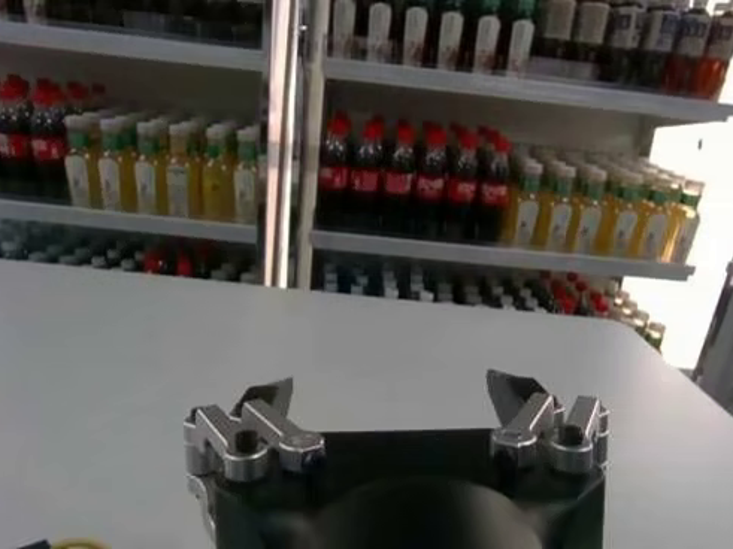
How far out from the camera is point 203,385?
1.236 ft

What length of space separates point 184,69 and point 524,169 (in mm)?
906

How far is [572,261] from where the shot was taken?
107.1 cm

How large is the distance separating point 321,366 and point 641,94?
0.95 metres

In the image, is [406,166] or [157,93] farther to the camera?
[157,93]

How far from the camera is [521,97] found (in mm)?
1010

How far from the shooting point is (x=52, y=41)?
1.00 m

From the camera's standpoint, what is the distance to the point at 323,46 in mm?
988

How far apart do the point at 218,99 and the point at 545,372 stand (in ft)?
3.89

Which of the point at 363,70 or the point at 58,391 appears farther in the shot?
the point at 363,70

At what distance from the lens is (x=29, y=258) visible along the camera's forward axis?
117.6cm

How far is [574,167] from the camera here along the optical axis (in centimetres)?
108.6

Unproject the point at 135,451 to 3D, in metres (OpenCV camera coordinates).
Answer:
(-0.141, 0.108, 0.304)

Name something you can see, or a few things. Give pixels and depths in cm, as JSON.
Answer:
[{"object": "shelves", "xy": [397, 246], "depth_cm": 107.6}]

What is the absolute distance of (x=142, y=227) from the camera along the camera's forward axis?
42.51 inches

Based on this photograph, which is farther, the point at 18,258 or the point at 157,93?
the point at 157,93

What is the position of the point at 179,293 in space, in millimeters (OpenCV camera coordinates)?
(-197, 20, 529)

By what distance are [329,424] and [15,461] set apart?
0.19m
